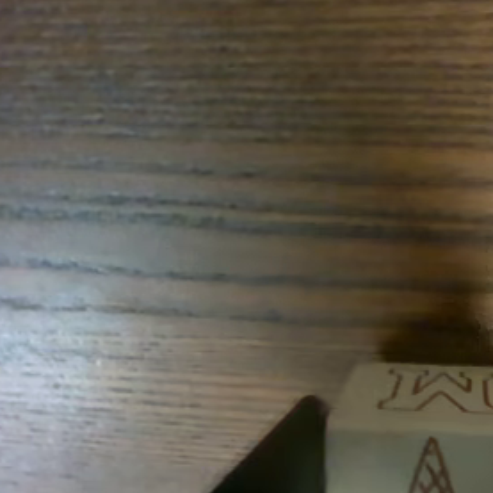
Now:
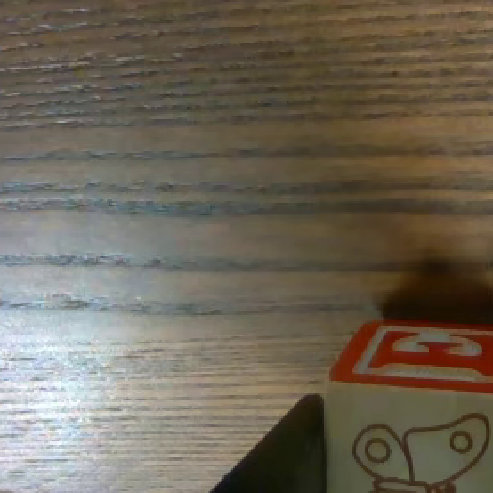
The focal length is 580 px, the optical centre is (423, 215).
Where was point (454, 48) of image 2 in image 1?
[221, 80]
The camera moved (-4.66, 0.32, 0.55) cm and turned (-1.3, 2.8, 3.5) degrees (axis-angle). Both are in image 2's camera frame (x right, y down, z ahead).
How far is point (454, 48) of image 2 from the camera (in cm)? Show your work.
Same point in image 1: (221, 80)
Lens distortion: small
Without the rotation = (221, 80) rotated by (1.3, -2.8, -3.5) degrees = (179, 77)
Parallax in x = 179 - 454 = -275 px
Pixels from centre = 179 - 423 = -244 px
Depth = (focal length * move right - pixels from centre * move ahead) / parallax = (580 * (-4.66) - (-244) * 0.55) / (-275) = (-2702.8 - (-134.2)) / (-275) = -2568.6 / (-275) = 9.3 cm
